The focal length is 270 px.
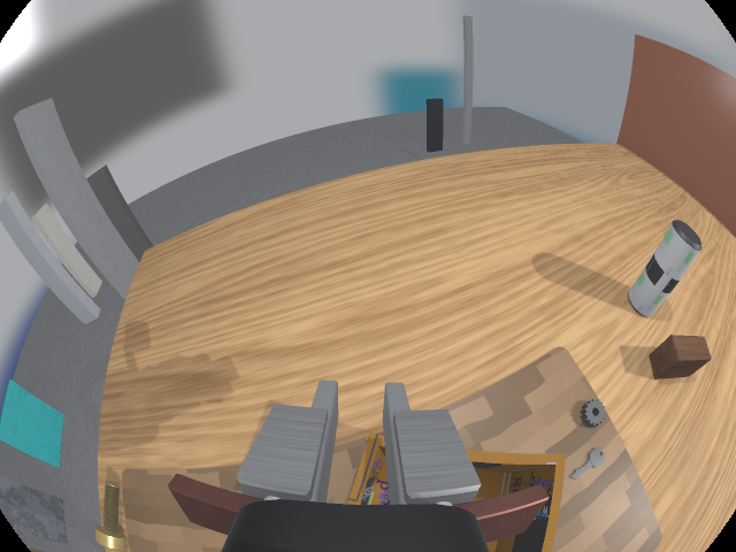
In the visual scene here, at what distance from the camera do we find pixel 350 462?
0.192 m

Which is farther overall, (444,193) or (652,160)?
(652,160)

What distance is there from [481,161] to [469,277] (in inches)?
14.64

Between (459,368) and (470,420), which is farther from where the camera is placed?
(459,368)

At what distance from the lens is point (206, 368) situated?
0.266 m

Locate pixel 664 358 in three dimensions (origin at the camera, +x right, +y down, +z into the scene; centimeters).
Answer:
(34.2, 9.5, 16.6)

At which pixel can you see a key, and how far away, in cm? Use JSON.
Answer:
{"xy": [591, 461], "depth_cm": 14.5}

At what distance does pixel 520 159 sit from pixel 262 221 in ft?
1.981

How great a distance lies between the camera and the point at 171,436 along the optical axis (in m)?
0.206

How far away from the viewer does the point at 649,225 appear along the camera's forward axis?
35.3 centimetres

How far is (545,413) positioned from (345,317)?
23.4 cm

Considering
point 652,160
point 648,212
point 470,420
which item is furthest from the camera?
point 652,160

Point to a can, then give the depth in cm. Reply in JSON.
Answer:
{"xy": [665, 268], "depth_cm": 18.3}

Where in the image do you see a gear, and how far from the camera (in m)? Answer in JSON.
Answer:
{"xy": [596, 415], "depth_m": 0.171}

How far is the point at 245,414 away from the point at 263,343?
0.085m

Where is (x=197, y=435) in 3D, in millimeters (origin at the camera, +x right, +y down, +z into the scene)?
(-179, 167, 210)

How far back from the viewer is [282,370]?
0.856 ft

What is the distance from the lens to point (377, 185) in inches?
19.54

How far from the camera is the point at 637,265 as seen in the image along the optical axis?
0.958 ft

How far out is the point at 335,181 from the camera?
0.530 m
